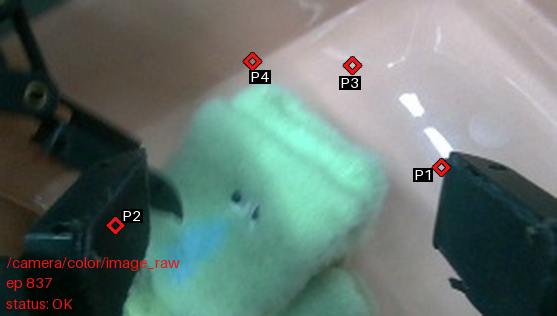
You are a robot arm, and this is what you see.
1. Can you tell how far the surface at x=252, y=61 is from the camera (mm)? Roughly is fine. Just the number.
212
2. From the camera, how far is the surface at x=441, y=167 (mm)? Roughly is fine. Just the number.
182
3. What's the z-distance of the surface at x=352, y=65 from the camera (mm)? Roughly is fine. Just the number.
206
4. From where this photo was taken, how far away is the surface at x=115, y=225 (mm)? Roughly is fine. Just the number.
79
